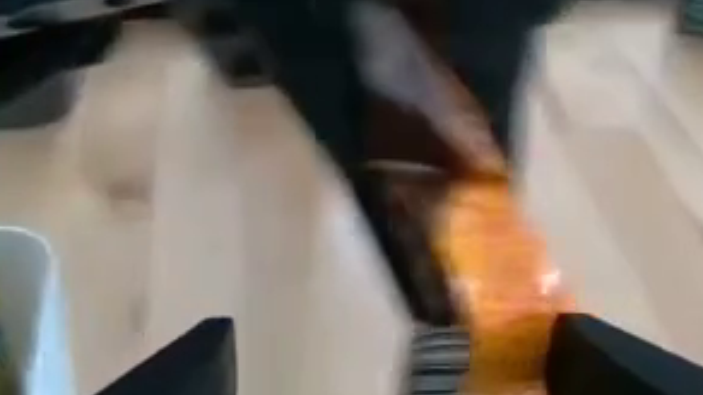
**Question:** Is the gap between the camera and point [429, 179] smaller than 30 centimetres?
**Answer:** yes

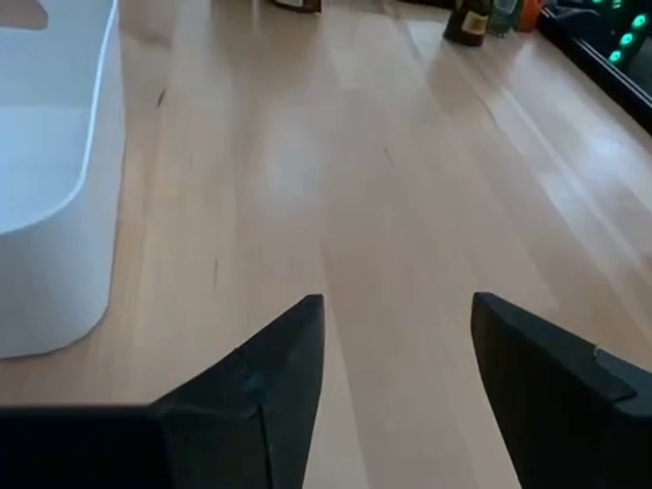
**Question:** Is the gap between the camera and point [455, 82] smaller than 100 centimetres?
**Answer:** yes

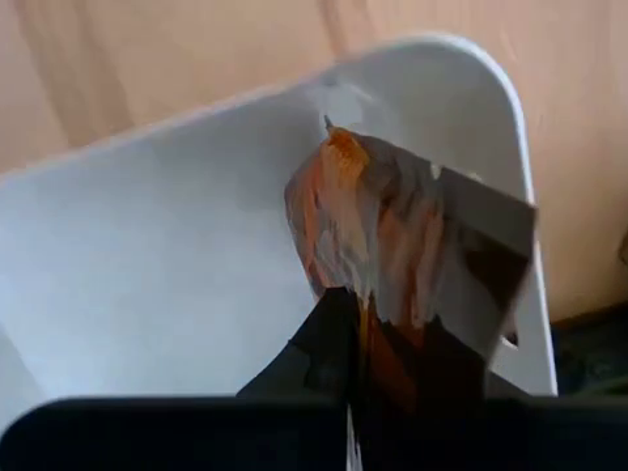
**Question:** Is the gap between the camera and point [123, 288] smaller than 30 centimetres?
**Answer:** yes

